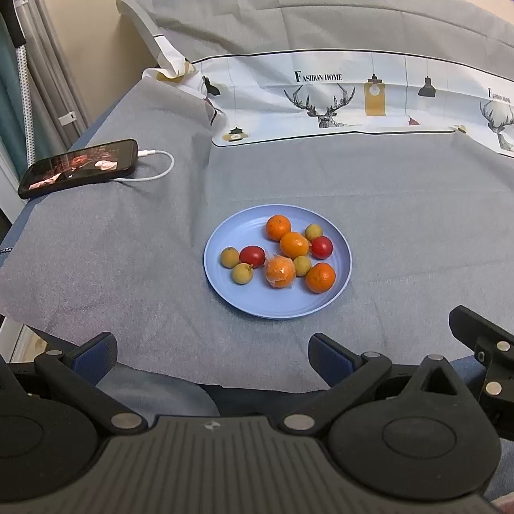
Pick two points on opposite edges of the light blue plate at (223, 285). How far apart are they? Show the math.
True span ≈ 20.0 cm
Opposite edges: (203, 262), (352, 262)
Apparent span = 352 − 203 = 149 px
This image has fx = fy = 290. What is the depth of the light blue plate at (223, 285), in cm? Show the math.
Depth = focal length × true span ÷ apparent span = 290 × 20.0 ÷ 149 = 38.9 cm
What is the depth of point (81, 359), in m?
0.10
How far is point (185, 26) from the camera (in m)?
0.55
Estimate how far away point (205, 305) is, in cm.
35.0
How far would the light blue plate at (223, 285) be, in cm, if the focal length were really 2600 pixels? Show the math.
Depth = focal length × true span ÷ apparent span = 2600 × 20.0 ÷ 149 = 349.0 cm
